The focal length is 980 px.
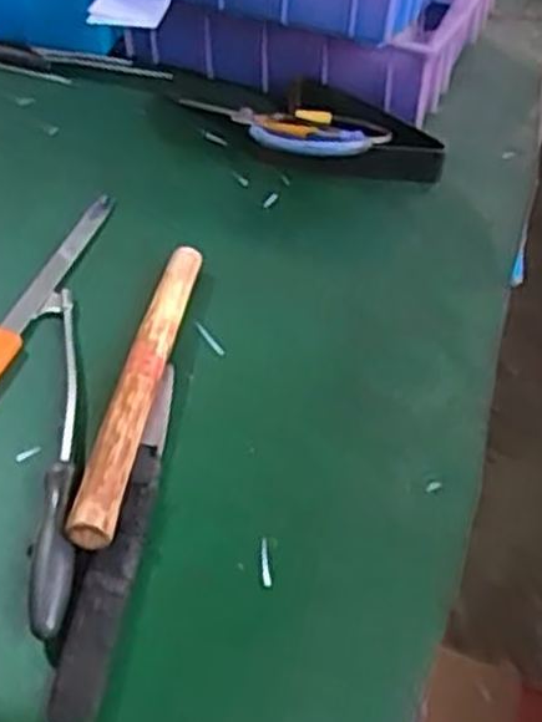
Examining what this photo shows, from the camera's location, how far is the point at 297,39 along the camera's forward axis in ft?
2.545

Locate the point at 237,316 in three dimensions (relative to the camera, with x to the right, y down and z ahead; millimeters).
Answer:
(-24, -32, 683)

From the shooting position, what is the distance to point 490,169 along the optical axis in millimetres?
800

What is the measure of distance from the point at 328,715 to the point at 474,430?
7.67 inches

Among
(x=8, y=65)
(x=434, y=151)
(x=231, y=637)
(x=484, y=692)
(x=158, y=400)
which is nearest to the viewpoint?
(x=231, y=637)

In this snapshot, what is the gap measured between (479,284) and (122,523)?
0.306 metres

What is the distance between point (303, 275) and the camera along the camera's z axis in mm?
712

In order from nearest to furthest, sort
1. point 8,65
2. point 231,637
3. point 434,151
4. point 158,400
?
point 231,637
point 158,400
point 434,151
point 8,65

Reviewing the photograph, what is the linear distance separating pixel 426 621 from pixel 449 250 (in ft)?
0.949

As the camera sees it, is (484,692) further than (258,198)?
Yes

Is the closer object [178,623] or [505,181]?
[178,623]

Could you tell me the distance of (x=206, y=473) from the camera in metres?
0.596

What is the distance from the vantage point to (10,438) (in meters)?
0.601

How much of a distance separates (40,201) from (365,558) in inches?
15.70

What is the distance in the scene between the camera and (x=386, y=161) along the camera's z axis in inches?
30.32

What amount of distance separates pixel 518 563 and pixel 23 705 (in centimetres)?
107.3

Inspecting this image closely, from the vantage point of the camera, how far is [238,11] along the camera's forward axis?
0.769m

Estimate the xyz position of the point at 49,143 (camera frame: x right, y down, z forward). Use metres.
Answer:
(-0.191, -0.187, 0.818)

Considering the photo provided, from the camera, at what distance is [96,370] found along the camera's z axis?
64.4 cm

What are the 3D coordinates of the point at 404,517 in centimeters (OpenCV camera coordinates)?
(7.5, 8.7, 57.0)

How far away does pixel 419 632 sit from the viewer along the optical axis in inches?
20.94

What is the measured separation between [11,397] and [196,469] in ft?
0.424

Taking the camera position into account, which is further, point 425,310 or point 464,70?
point 464,70
